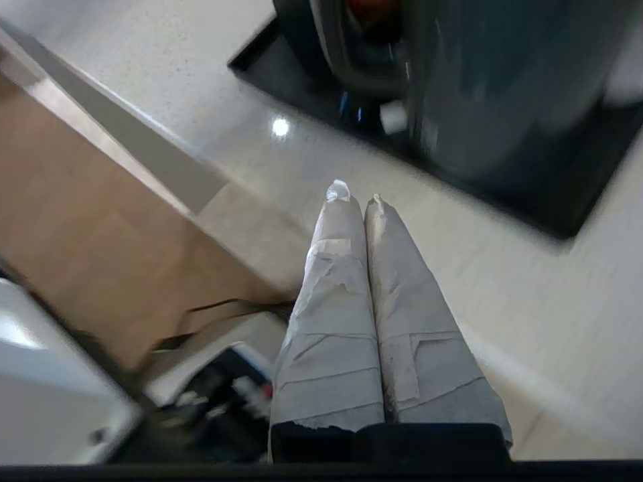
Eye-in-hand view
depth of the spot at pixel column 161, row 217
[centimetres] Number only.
139
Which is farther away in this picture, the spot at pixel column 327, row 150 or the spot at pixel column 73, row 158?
spot at pixel column 73, row 158
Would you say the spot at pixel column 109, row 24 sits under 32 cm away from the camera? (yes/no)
No.
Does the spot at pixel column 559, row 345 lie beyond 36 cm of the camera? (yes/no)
No.
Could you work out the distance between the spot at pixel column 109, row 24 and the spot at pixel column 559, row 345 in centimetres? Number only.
57
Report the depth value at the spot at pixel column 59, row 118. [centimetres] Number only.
165
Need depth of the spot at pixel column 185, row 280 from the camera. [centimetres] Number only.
130
